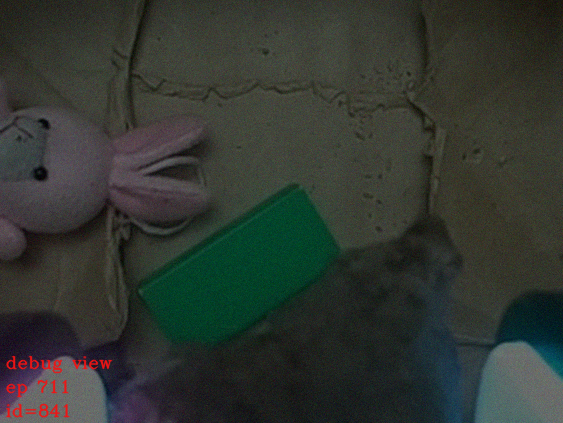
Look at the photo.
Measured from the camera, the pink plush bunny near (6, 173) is 18.1 centimeters away.
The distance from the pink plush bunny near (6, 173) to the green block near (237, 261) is 7.8 centimeters.
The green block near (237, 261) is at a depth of 22.0 centimeters.
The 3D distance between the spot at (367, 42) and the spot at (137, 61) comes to 8.2 centimeters.
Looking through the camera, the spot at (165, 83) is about 22.2 centimeters away.
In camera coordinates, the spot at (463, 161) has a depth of 23.9 centimeters.
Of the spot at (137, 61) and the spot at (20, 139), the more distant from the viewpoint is the spot at (137, 61).
